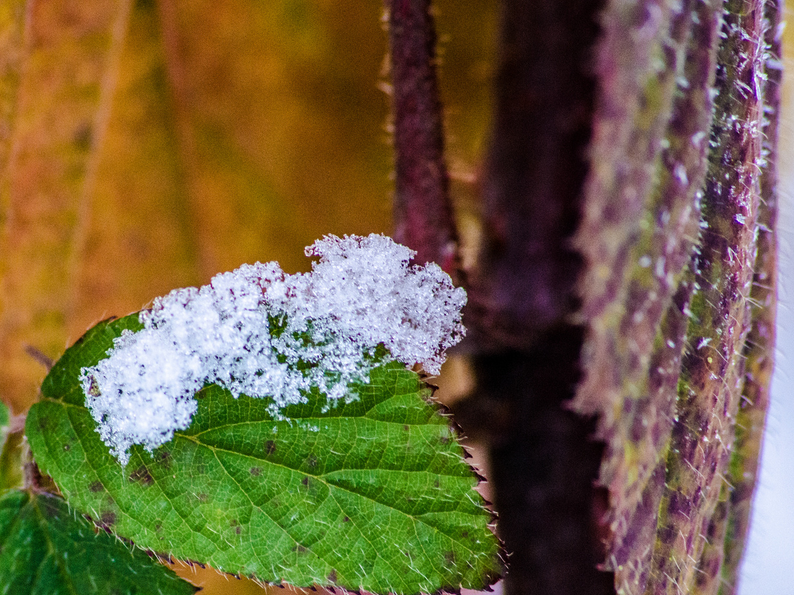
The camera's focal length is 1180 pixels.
**Question:** How long is the green leaf at x=283, y=482, as best you can tell? I need it in centimeters. Round it. Leave out the unit.
**Answer:** 3

**Question:** What's the distance to the green leaf at x=283, y=482 from the camera position? I need it in centimeters. Round it. Leave out the unit.
**Answer:** 8

